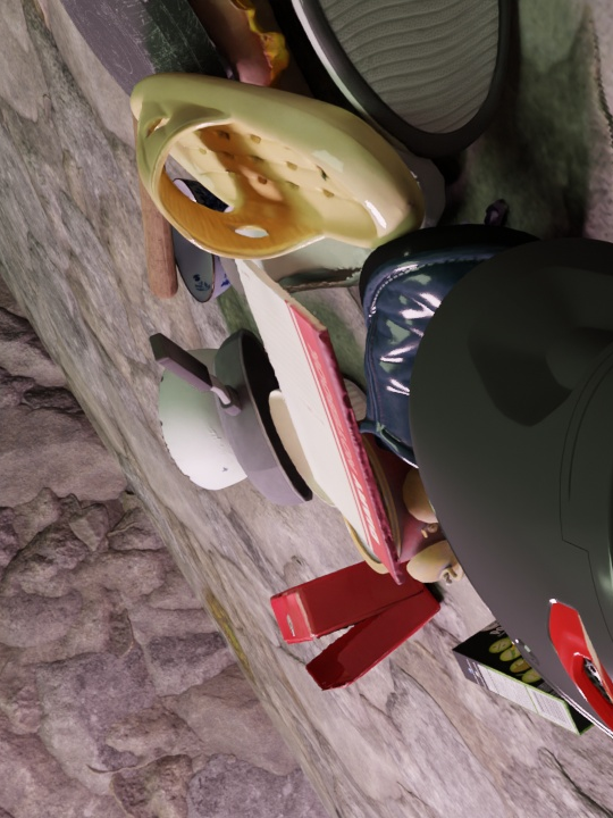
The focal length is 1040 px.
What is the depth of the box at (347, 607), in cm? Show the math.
Edges: (310, 675), (429, 585)
Actual size across the view ≈ 14.7 cm
Size in pixels = √((429 − 310)² + (675 − 585)²) = 149 px
Depth = focal length × actual size / size in pixels = 1040 × 14.7 / 149 = 102.6 cm
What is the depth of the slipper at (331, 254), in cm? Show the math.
Edges: (237, 290), (434, 163)
Actual size across the view ≈ 15.4 cm
Size in pixels = √((434 − 237)² + (290 − 163)²) = 234 px
Depth = focal length × actual size / size in pixels = 1040 × 15.4 / 234 = 68.4 cm
